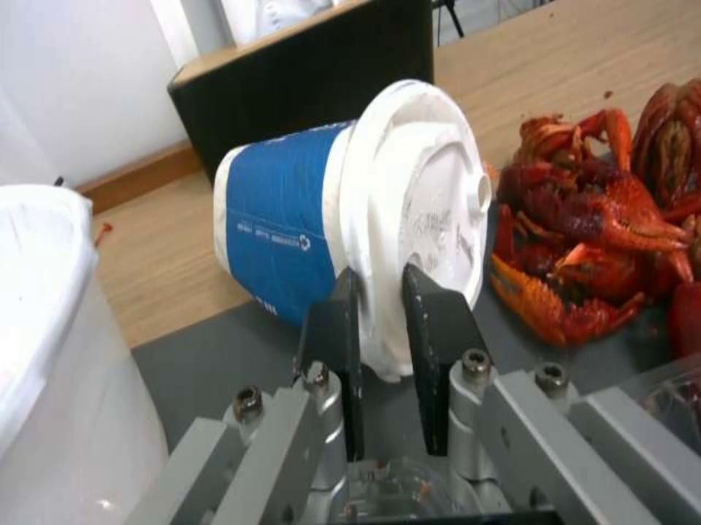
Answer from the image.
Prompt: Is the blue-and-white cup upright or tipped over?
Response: tipped over

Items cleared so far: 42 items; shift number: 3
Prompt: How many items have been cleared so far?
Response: 42 items

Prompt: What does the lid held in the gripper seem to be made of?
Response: white plastic

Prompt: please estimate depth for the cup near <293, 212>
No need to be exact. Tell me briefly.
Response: 16 centimeters from the camera.

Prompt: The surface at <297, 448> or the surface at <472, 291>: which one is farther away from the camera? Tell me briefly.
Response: The surface at <472, 291>.

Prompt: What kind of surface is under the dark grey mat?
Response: a light wood-look tabletop

